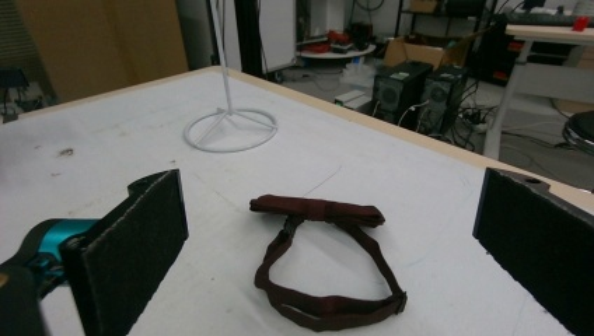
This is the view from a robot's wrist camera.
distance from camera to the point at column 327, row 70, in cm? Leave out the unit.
279.1
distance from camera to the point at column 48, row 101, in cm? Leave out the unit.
181.8
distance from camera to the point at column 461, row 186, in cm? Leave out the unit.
33.3
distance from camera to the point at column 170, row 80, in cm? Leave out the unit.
70.2
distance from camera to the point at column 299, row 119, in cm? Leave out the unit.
47.9
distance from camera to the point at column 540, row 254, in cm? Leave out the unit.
7.0
